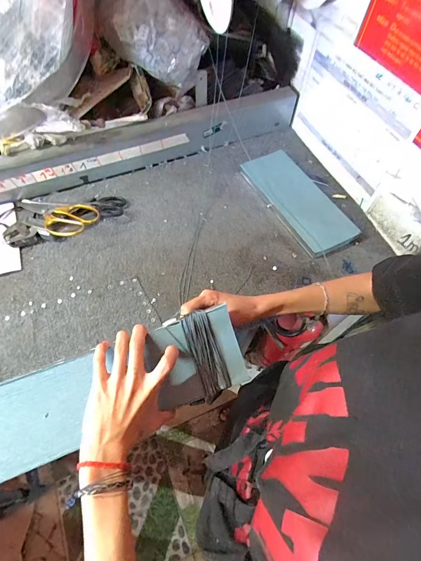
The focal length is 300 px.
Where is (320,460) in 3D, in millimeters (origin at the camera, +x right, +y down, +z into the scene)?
(80, 132, 220)

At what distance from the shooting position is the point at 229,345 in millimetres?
375

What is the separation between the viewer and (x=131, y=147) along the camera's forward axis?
610 mm

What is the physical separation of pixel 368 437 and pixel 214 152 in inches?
24.87

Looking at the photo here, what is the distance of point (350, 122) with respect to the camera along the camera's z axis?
1.843 feet

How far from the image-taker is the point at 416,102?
1.425 feet

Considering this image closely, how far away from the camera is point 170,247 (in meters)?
0.564

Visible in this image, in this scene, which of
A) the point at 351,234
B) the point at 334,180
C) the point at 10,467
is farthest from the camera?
the point at 334,180

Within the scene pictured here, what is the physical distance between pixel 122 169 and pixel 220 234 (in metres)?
0.262

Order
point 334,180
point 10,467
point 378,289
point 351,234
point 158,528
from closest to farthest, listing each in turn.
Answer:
point 10,467, point 378,289, point 351,234, point 334,180, point 158,528

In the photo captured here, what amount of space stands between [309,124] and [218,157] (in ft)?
0.702

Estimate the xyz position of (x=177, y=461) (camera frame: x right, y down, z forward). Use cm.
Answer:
(-12.8, 70.5, 117.3)

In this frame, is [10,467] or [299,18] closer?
[10,467]

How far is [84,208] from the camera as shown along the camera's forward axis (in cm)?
57.7

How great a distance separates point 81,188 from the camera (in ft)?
2.080

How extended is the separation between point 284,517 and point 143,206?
54.9cm

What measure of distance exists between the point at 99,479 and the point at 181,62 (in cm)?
67.2

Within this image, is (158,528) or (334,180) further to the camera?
(158,528)

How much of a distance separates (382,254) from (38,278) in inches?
24.46

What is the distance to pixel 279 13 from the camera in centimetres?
66.9

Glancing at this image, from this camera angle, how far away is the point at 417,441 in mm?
182

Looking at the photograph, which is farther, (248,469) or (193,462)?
(193,462)

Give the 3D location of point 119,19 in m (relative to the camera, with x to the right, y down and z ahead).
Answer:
(-0.158, -0.451, 0.521)
